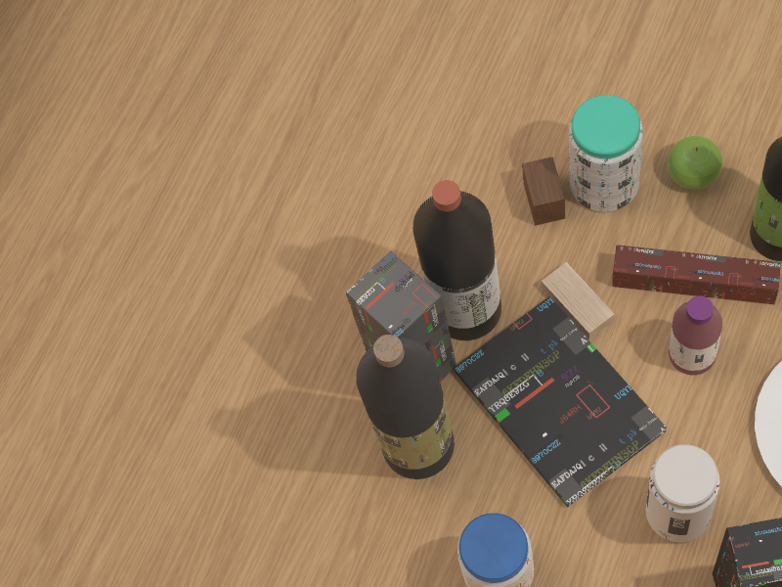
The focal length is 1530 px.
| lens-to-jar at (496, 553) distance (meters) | 1.67 |
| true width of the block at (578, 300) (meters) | 0.04 |
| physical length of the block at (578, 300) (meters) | 0.09 |
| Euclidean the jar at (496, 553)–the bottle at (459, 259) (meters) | 0.32 |
